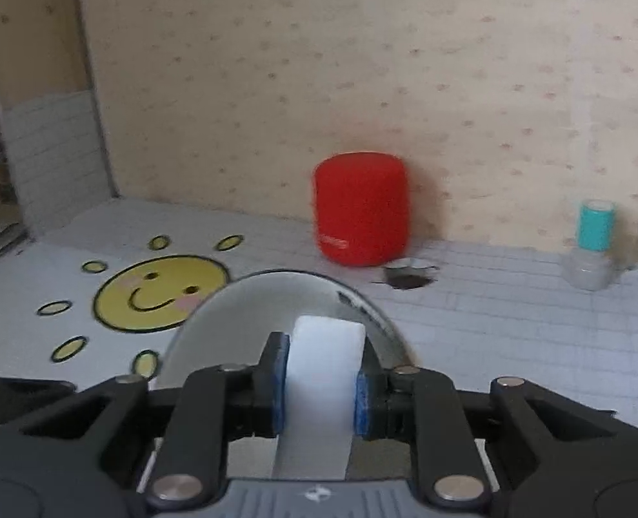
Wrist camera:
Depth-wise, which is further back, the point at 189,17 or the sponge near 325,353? The point at 189,17
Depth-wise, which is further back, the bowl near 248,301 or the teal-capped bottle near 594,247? The teal-capped bottle
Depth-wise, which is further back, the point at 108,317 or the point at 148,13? The point at 148,13
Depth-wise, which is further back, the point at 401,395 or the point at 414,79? The point at 414,79
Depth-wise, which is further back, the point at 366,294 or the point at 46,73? The point at 46,73
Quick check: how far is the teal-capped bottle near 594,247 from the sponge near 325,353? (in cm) Approx. 30.0cm
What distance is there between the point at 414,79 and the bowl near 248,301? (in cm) Approx. 27.3cm
